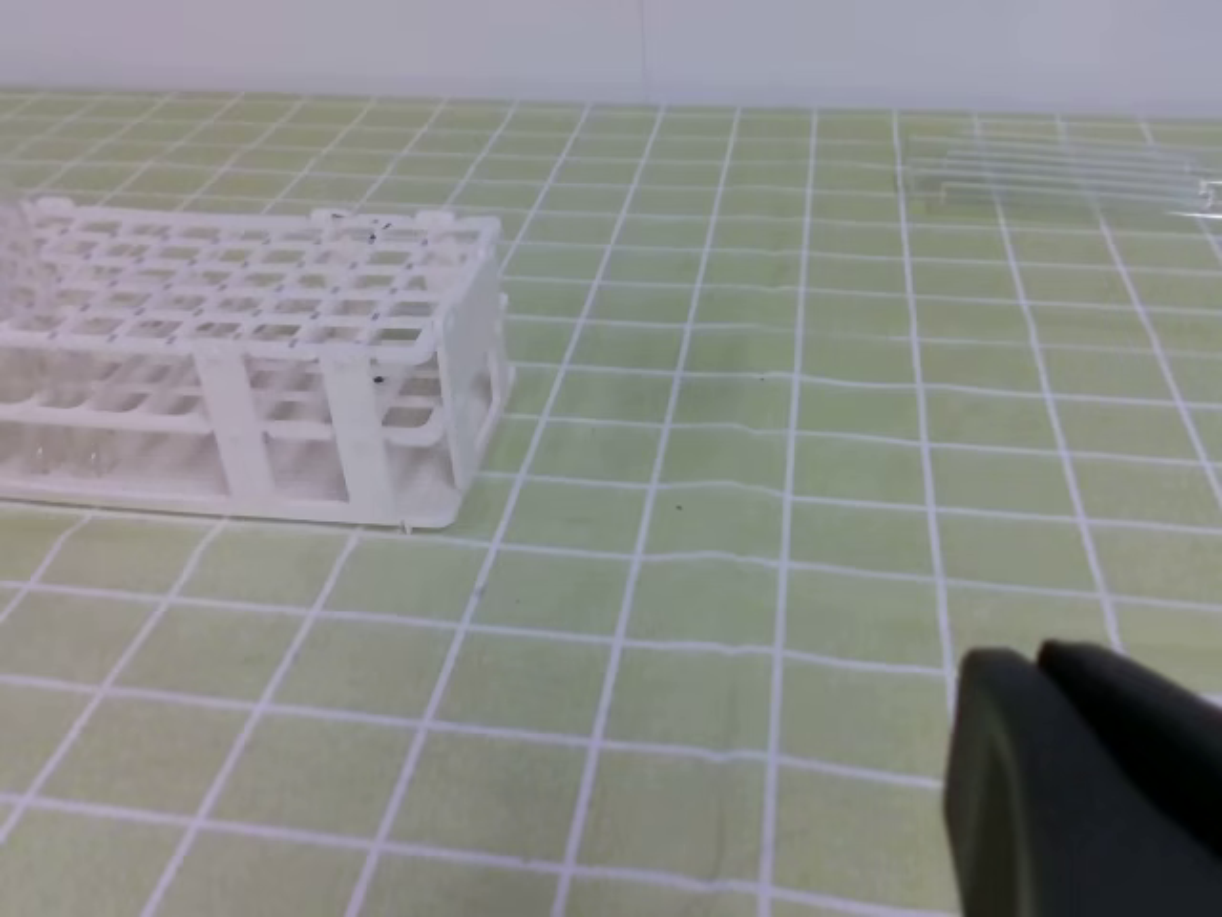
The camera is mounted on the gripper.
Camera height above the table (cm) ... 23.3
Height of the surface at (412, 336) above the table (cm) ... 6.1
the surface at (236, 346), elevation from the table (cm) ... 6.6
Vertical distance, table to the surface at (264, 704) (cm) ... 0.0
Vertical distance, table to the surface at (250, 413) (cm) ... 4.3
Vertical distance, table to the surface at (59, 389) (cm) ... 4.0
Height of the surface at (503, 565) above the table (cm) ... 0.0
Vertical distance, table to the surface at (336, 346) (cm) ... 6.6
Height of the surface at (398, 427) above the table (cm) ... 3.9
